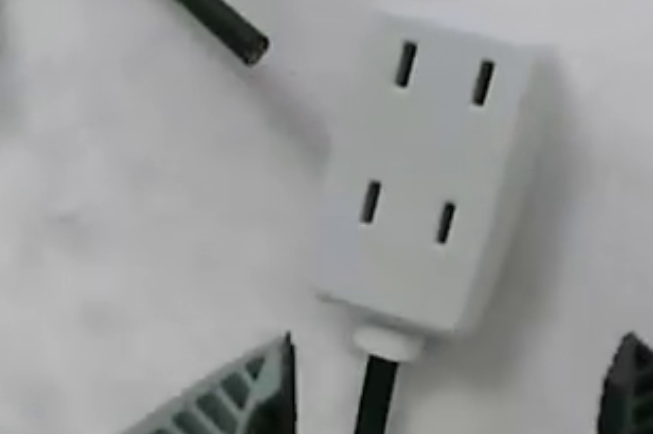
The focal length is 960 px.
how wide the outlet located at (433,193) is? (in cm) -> ~3.0 centimeters
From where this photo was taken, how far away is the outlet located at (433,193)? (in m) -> ~0.143 meters
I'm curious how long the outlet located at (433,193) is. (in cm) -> ~4.5 centimeters
